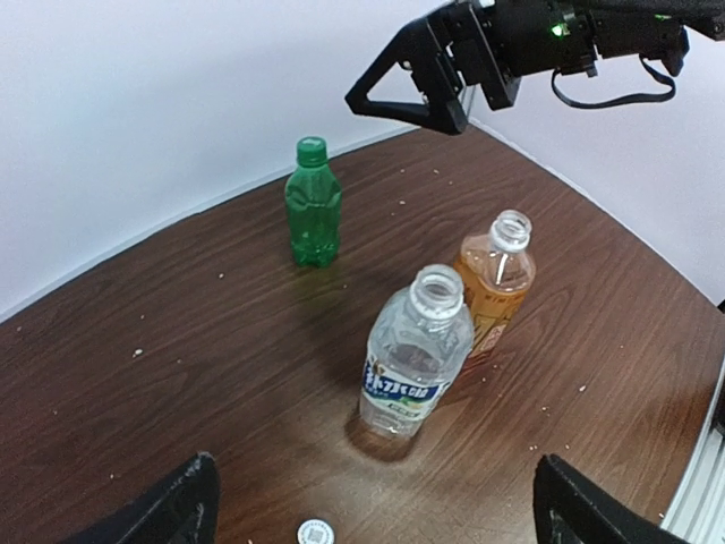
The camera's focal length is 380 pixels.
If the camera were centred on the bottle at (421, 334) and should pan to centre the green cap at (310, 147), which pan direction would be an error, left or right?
right
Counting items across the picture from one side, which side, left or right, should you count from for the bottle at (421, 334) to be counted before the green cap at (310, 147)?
right
